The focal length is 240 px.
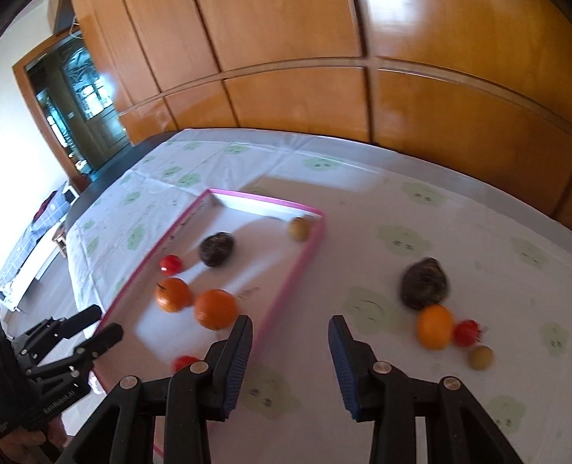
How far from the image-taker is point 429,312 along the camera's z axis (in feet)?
0.560

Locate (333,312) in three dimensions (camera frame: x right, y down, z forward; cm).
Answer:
(4.5, 7.6, 21.6)

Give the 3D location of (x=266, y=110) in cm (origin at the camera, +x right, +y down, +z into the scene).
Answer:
(-4.6, -28.9, 52.0)

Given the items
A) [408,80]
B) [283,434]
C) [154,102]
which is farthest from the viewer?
[154,102]

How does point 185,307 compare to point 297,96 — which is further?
point 297,96

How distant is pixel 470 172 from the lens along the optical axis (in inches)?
12.47

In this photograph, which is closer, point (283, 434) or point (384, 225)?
point (283, 434)

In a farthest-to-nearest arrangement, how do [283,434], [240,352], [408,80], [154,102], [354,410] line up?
1. [154,102]
2. [408,80]
3. [283,434]
4. [240,352]
5. [354,410]

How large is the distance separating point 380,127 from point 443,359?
0.383 metres

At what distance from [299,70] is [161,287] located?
1.432 ft

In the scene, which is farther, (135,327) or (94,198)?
(94,198)

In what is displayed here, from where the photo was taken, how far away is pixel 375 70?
31.4 cm

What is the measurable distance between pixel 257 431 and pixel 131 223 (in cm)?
42.7

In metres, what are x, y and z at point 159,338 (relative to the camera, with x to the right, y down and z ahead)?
(-0.143, 0.115, 0.224)

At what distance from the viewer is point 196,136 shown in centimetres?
63.8

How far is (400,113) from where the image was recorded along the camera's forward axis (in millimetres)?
341

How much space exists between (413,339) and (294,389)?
0.377 ft

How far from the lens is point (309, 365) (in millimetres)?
186

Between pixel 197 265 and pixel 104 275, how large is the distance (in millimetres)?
209

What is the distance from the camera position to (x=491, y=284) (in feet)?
0.619

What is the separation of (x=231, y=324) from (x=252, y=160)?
31.4cm

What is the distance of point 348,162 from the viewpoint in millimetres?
370

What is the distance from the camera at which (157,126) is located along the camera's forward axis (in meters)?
0.915
